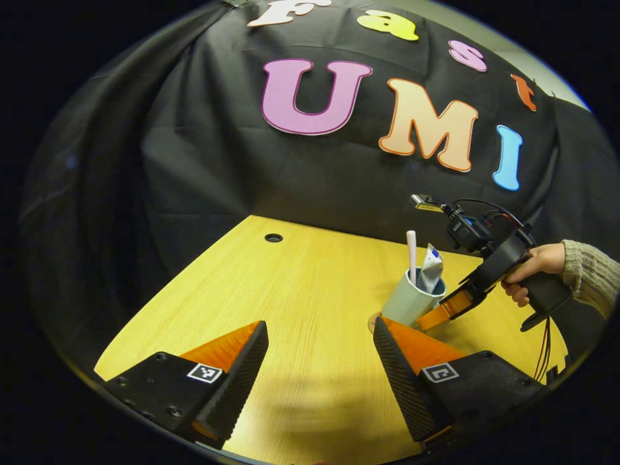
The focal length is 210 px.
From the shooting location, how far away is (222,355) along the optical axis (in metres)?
0.090

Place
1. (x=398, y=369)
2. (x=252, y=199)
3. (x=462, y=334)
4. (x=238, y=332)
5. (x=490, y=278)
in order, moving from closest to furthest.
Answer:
(x=398, y=369), (x=238, y=332), (x=490, y=278), (x=462, y=334), (x=252, y=199)

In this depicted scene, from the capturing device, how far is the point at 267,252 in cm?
54.0

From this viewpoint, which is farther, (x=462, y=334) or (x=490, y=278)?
(x=462, y=334)

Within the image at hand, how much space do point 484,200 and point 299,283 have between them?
2.346 ft

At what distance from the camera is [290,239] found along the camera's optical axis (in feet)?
2.039

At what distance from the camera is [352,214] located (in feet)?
2.152

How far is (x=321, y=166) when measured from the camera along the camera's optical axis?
0.586 m

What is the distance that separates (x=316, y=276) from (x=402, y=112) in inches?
23.12

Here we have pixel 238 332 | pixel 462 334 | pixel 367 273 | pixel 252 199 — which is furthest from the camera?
pixel 252 199

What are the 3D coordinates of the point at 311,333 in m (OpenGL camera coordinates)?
(0.000, -0.201, -0.324)

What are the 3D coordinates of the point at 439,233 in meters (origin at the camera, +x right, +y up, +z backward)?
(0.467, -0.001, -0.643)

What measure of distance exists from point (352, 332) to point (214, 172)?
0.642m

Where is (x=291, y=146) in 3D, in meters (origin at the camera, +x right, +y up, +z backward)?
(-0.057, 0.286, -0.561)

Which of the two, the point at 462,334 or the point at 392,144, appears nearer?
the point at 462,334

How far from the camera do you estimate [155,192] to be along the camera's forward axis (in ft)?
2.016

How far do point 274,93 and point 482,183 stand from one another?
759 millimetres

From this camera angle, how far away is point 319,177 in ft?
1.981

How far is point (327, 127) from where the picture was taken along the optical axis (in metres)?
0.516

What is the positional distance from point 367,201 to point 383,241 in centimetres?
18.7

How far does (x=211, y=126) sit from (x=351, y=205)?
544 millimetres

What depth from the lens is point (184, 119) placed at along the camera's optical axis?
496 millimetres

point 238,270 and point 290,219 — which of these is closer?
point 238,270
